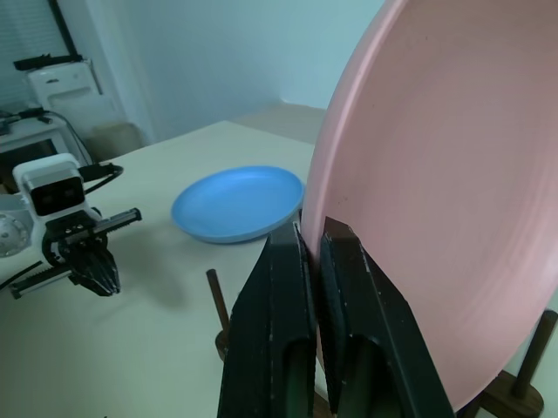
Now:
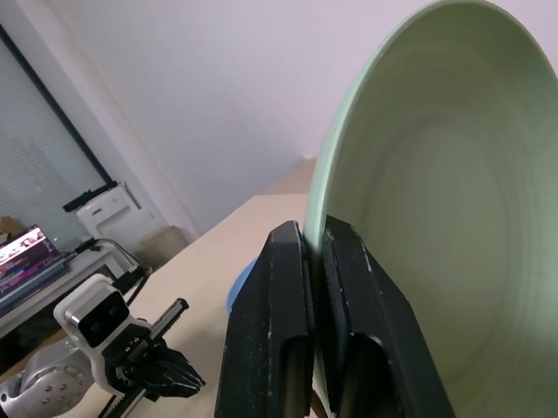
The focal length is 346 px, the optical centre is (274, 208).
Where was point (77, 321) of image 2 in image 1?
[31, 187]
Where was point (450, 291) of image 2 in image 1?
hidden
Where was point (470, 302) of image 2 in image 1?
hidden
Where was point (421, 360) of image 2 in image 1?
on the gripper
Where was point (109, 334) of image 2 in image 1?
[60, 209]
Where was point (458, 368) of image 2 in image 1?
hidden
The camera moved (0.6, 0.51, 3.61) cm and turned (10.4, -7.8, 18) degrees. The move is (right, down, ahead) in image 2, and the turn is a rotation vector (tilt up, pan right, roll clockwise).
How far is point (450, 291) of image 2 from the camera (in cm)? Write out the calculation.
Match in image 1: hidden, so can't triangulate
Depth by eye ≈ 14.9 cm
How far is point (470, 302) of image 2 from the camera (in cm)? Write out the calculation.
Match in image 1: hidden, so can't triangulate
Depth by eye ≈ 15.5 cm
